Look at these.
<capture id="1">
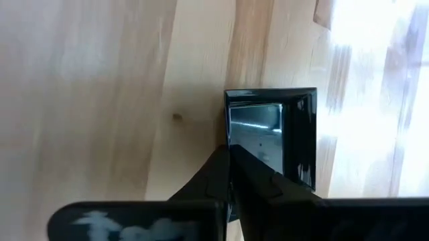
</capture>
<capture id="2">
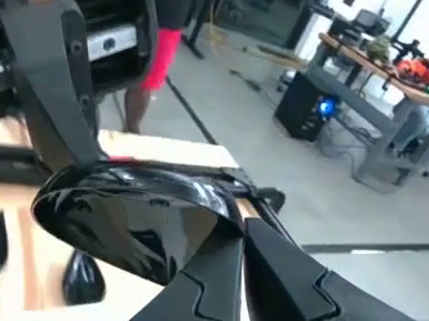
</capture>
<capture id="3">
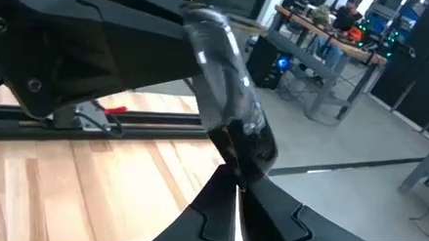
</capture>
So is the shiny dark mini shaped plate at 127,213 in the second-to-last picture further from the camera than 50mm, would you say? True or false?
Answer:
true
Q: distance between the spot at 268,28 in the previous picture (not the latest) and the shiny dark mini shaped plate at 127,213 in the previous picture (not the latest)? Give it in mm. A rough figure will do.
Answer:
5540
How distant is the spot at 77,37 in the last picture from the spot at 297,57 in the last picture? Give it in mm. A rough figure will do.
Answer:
3557
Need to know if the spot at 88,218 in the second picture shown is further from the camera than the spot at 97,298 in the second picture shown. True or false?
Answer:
false
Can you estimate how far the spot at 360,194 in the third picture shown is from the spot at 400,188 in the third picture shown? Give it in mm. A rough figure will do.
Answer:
606
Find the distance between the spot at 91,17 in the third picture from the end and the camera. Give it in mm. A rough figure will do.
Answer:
87
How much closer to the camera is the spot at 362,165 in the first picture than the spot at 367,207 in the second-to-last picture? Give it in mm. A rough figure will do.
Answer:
2877
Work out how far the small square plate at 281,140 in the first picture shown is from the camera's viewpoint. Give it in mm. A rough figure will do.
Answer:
131
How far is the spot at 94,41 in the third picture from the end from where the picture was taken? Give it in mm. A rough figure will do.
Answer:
88
